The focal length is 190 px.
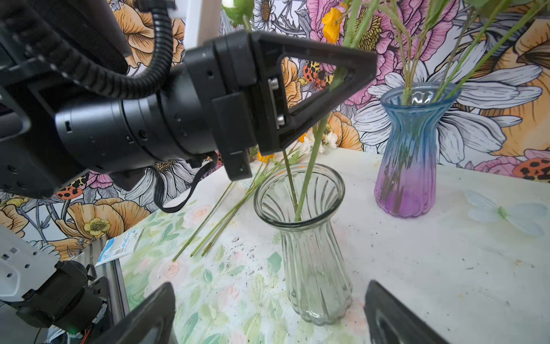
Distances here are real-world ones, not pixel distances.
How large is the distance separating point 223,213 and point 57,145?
0.448 meters

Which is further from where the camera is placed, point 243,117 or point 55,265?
point 55,265

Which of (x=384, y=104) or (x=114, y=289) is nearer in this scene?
(x=384, y=104)

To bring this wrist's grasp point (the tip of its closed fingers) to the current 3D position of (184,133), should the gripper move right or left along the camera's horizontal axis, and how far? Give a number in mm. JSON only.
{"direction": "left", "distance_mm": 52}

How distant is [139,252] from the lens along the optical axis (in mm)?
535

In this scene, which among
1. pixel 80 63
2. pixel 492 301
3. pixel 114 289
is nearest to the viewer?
pixel 80 63

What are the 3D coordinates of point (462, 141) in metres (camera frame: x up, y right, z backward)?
(0.089, 0.450, -0.448)

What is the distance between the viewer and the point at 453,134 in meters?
0.453

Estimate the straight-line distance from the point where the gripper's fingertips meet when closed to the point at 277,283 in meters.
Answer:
0.296

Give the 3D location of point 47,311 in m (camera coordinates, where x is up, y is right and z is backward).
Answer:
(-0.186, -0.347, -0.298)

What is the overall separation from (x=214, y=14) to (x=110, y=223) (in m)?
0.777

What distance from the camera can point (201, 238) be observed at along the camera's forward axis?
51.0 cm

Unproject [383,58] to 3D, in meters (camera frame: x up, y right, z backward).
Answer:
(0.286, 0.284, -0.477)

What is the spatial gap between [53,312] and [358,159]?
2.381 ft

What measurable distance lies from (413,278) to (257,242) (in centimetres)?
29.6

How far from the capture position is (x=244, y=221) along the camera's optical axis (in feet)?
1.697

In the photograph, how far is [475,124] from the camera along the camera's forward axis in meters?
0.417

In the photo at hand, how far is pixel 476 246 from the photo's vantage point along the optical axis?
1.045 ft

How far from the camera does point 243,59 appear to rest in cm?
8.6

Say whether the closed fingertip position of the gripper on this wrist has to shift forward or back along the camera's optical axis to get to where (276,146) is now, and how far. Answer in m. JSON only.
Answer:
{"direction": "forward", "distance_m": 0.030}

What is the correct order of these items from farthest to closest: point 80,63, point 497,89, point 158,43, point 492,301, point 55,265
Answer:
1. point 497,89
2. point 55,265
3. point 492,301
4. point 158,43
5. point 80,63

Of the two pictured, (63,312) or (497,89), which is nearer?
(63,312)

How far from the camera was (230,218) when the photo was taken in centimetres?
53.7

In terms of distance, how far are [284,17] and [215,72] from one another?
684 millimetres

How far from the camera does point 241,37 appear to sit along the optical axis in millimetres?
84

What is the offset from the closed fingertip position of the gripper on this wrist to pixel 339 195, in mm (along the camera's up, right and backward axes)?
(38, 69, -94)

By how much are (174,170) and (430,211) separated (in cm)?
78.8
